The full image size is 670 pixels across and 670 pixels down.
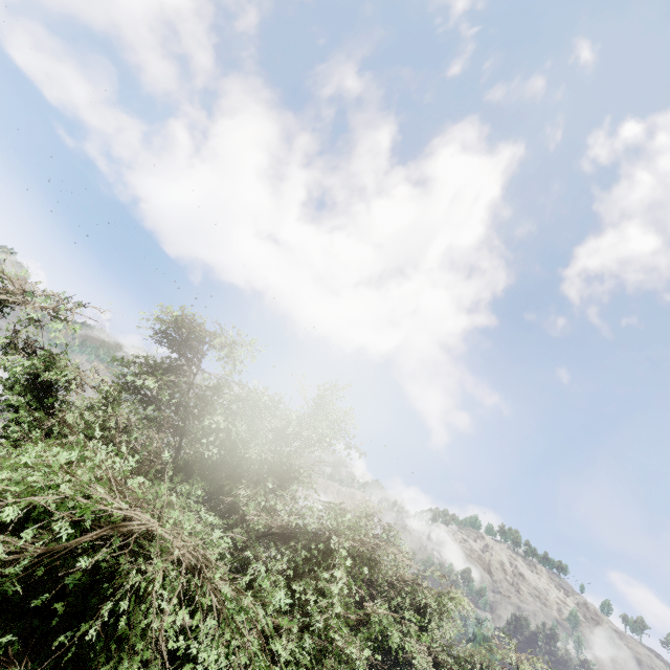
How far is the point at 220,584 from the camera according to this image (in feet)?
7.12

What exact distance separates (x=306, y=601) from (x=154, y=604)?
14.1ft

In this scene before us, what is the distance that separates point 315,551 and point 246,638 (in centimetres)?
258

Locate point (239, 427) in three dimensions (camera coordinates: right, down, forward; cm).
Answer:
(-130, 126, 454)

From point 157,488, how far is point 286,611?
11.6ft

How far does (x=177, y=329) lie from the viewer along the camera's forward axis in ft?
14.1

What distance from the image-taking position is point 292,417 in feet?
16.3

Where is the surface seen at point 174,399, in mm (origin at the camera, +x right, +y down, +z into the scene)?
(-2194, 879, 4574)

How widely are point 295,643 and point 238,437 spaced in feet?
7.69

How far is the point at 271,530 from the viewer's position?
5.06 metres

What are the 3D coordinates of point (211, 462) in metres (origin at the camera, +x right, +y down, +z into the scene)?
(-1.68, 1.73, 4.56)

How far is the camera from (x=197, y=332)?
457cm

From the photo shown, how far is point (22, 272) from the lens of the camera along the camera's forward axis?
4164 mm

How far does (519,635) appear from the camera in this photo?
63.9m

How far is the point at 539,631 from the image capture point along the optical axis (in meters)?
62.1

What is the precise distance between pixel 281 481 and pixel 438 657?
678 centimetres

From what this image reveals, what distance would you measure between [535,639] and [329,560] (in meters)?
86.6

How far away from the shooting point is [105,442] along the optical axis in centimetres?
580
